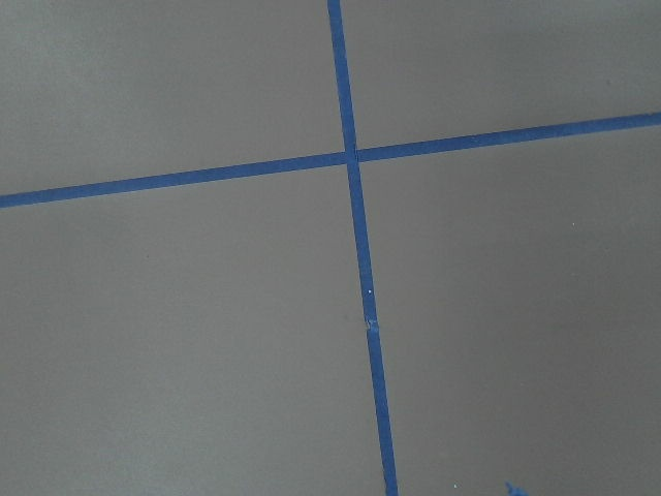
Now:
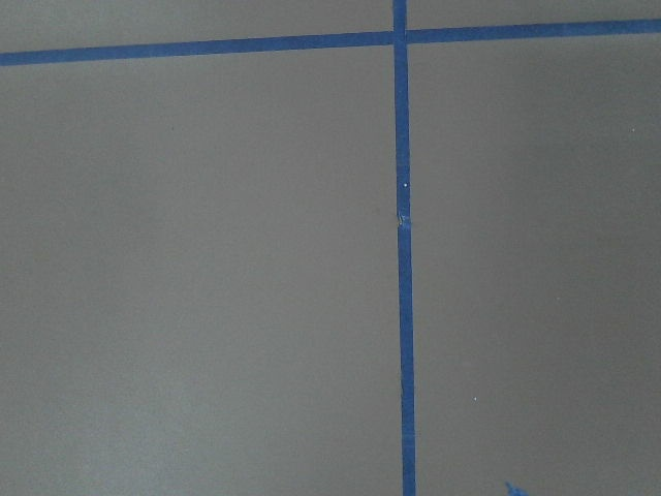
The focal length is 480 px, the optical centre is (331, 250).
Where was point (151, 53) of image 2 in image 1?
[122, 188]
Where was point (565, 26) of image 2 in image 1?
[501, 135]
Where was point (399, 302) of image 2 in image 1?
[374, 401]
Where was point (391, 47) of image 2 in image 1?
[345, 166]
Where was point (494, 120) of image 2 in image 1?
[445, 225]
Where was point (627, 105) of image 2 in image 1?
[566, 202]
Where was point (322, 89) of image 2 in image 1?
[285, 209]
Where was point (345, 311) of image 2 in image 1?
[325, 414]
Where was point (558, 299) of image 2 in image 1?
[522, 385]
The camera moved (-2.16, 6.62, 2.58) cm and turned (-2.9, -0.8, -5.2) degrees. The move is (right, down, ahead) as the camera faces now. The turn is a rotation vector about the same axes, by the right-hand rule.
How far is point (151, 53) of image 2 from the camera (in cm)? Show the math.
Same point in image 1: (122, 188)
Lens distortion: small
Corrected for the turn = (122, 188) rotated by (2.9, 0.8, 5.2) degrees = (136, 145)
Disparity in y = 145 - 53 = 92 px
Pixels from centre = 145 - 250 = -105 px
Depth = (focal length * move down - pixels from centre * move ahead) / disparity = (480 * 6.62 - (-105) * 2.58) / 92 = (3177.6 - (-270.9)) / 92 = 3448.5 / 92 = 37.5 cm
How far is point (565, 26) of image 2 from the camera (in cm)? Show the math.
Same point in image 1: (501, 135)
Lens distortion: small
Corrected for the turn = (501, 135) rotated by (2.9, 0.8, 5.2) degrees = (522, 125)
Disparity in y = 125 - 26 = 99 px
Pixels from centre = 125 - 250 = -125 px
Depth = (focal length * move down - pixels from centre * move ahead) / disparity = (480 * 6.62 - (-125) * 2.58) / 99 = (3177.6 - (-322.5)) / 99 = 3500.1 / 99 = 35.4 cm
